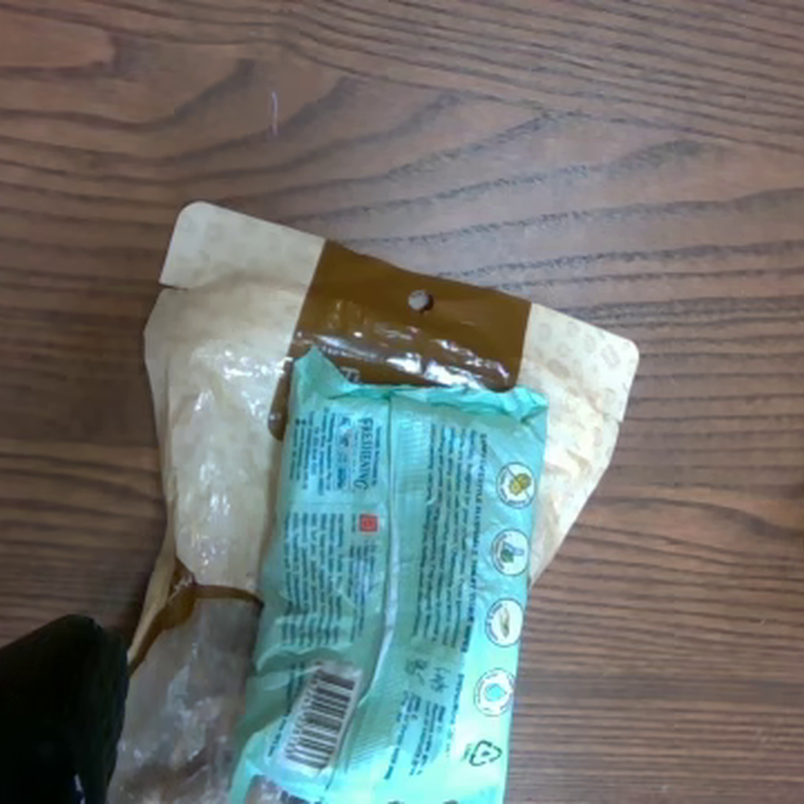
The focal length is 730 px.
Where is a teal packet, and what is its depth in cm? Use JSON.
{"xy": [374, 724], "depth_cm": 19.7}
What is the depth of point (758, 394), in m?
0.261
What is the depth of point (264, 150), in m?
0.221
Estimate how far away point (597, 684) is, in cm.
26.7
